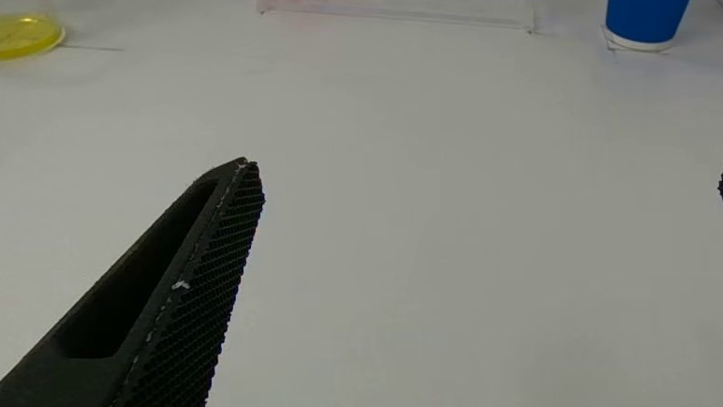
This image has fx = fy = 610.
Input: Determine the distance from the spot at (367, 225) to the spot at (22, 381). (Unit: cm)
Output: 24.4
Input: Determine the distance from the spot at (533, 390) to the spot at (298, 87). (Unit: cm)
Output: 27.2
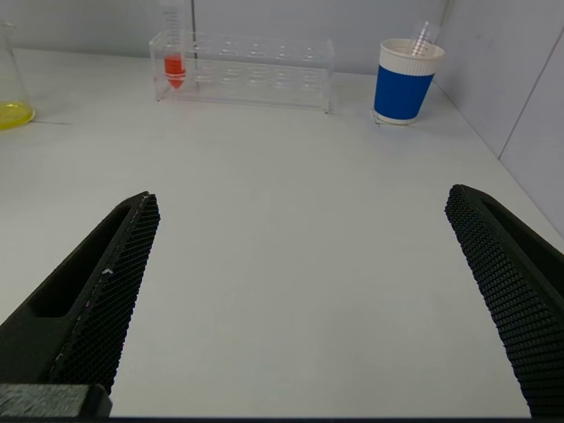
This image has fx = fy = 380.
Input: Determine the distance from the spot at (218, 278) to the spot at (38, 154). (Unit: cm)
Output: 26.0
Input: Determine the distance from the spot at (506, 142) to the spot at (4, 296). (Unit: cm)
Output: 50.6
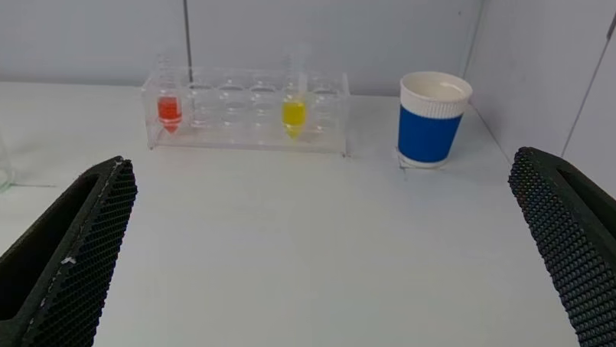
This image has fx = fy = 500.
Input: Determine the distance from the spot at (323, 188) to the spot at (288, 18). (Unit: cm)
Output: 28.5
Input: Determine the distance from the spot at (141, 40) to the spot at (535, 28). (Unit: cm)
Output: 51.2
